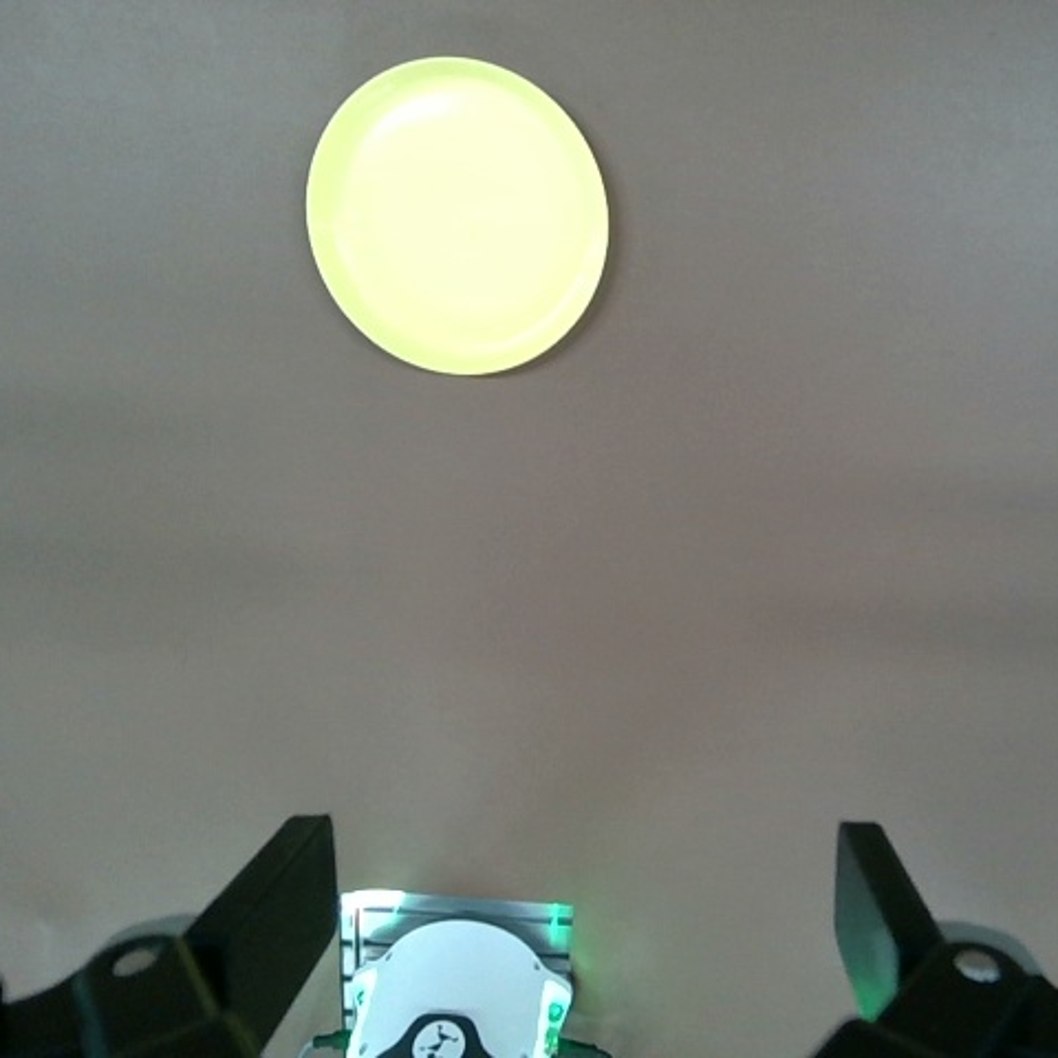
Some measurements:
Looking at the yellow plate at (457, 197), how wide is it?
It measures about 186mm.
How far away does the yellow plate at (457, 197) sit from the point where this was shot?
Close to 532mm.
